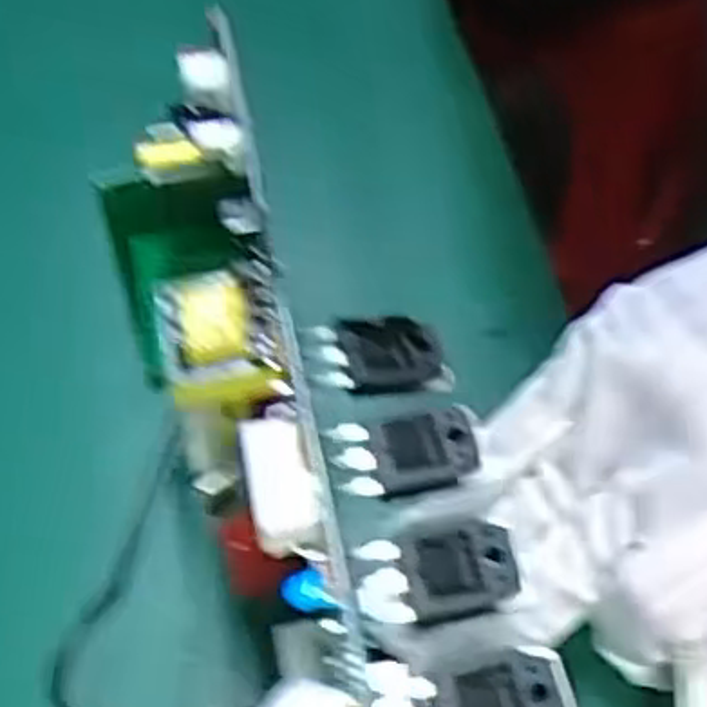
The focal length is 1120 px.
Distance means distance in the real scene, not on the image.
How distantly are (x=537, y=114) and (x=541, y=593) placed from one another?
86.1 cm

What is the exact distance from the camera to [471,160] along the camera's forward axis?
1.341 feet

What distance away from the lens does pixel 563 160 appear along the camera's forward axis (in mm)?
1108

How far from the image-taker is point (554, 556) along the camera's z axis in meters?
0.260

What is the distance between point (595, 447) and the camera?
0.851 ft

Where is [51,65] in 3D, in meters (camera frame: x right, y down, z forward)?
(-0.119, -0.115, 0.462)

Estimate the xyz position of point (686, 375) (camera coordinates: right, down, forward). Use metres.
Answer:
(0.074, 0.005, 0.244)

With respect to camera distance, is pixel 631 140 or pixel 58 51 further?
pixel 631 140

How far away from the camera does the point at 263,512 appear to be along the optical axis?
0.194 m

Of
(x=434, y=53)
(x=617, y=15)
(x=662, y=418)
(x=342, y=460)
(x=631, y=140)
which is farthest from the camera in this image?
(x=631, y=140)

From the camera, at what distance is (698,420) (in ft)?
0.783

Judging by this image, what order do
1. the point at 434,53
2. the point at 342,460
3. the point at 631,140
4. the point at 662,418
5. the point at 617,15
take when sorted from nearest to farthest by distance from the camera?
1. the point at 342,460
2. the point at 662,418
3. the point at 434,53
4. the point at 617,15
5. the point at 631,140

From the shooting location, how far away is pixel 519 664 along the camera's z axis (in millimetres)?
165

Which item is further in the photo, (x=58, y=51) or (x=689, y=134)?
(x=689, y=134)

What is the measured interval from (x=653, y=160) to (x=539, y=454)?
3.085 feet

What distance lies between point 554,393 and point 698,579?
0.189 ft

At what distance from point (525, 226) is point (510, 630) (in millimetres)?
186

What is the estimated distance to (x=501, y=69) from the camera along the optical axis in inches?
39.90

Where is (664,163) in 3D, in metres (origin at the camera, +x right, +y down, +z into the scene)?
(0.327, -0.200, 1.149)

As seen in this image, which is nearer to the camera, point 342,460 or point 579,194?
point 342,460

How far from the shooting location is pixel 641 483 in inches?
9.62

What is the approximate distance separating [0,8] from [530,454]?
0.328 meters
